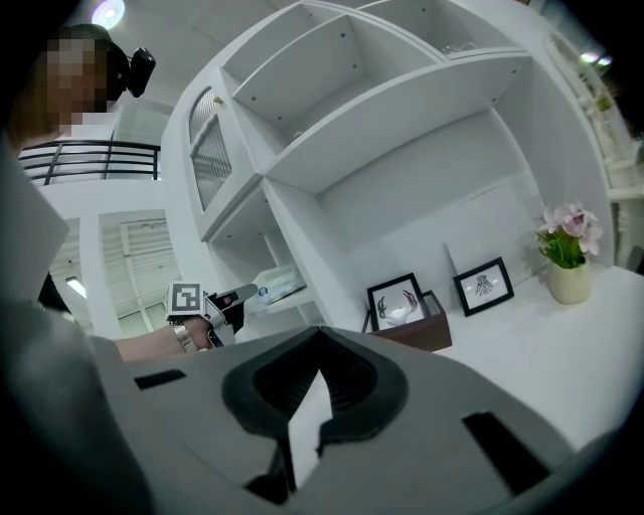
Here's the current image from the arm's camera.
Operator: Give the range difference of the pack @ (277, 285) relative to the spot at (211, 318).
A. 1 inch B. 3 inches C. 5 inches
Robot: C
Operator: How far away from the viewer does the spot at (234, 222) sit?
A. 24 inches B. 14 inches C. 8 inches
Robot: B
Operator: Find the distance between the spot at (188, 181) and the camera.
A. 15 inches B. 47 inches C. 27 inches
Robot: A
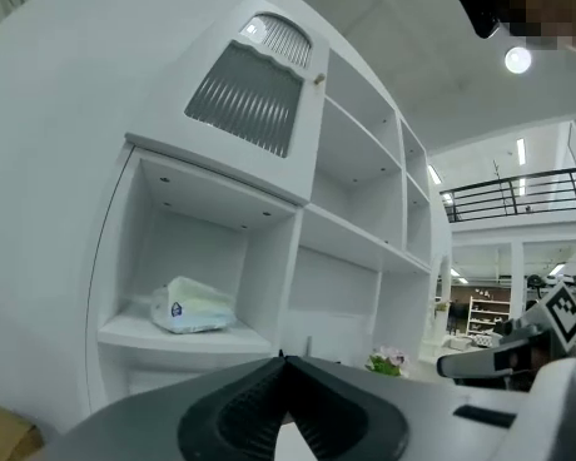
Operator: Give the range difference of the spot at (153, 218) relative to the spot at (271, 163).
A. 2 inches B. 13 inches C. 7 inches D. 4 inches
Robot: D
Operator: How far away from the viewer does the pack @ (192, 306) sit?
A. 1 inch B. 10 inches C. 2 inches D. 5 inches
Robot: B
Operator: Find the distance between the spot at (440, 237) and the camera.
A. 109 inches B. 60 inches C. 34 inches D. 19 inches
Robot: B
